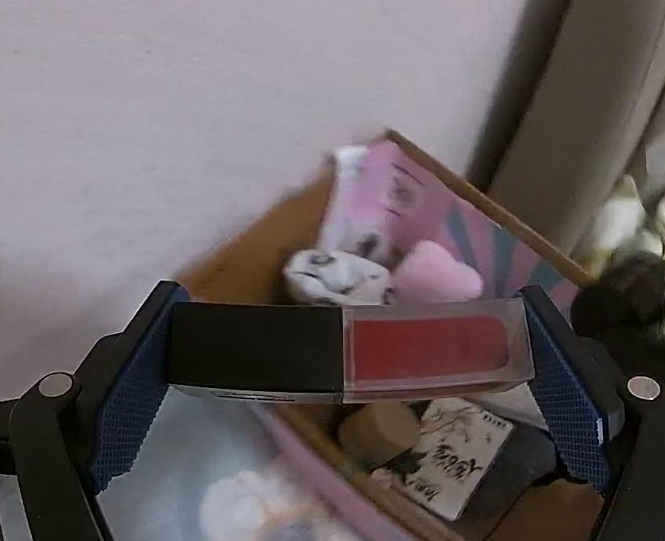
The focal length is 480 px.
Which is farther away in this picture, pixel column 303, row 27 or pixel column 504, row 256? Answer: Pixel column 504, row 256
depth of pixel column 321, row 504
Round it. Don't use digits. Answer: Thirty-one centimetres
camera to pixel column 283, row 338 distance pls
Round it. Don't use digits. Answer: Ten centimetres
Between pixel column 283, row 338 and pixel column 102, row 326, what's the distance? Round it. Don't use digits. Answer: Twenty-two centimetres
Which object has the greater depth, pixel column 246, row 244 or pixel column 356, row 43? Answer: Pixel column 246, row 244
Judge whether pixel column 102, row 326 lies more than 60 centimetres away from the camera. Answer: No
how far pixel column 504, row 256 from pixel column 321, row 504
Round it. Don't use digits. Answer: Twenty-one centimetres
